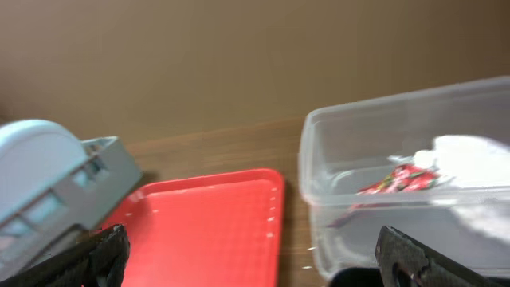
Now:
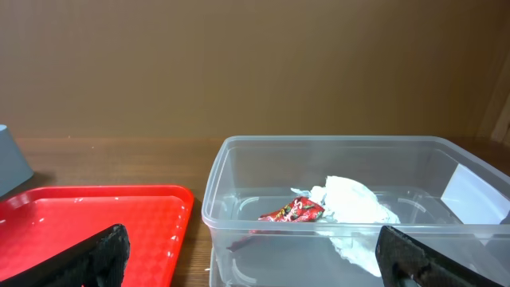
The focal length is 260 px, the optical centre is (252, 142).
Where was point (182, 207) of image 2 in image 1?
[274, 189]
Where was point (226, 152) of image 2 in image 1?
[311, 128]
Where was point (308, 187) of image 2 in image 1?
[410, 153]
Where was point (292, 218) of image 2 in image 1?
[398, 188]
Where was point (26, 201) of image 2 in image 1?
[141, 196]
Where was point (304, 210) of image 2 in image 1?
[411, 179]
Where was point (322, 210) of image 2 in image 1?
[436, 176]
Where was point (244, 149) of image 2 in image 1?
[329, 122]
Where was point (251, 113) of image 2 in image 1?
[327, 84]
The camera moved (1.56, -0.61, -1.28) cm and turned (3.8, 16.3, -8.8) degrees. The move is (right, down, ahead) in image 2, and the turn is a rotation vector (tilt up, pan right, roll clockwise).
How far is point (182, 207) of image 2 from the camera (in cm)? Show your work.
Match in image 1: (274, 189)
Lens distortion: small
With the camera's turn undone = (274, 189) rotated by (-3.8, -16.3, 8.8) degrees = (190, 205)
Shift in x = 190 - 182 = 8 px, too small to triangulate
Depth by eye: about 39.6 cm
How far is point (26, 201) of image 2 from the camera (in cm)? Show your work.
Match in image 1: (141, 196)
Lens distortion: small
With the camera's turn undone = (141, 196) rotated by (-3.8, -16.3, 8.8) degrees = (25, 199)
Shift in y = 199 - 201 = -2 px, too small to triangulate
Depth by eye: about 41.4 cm
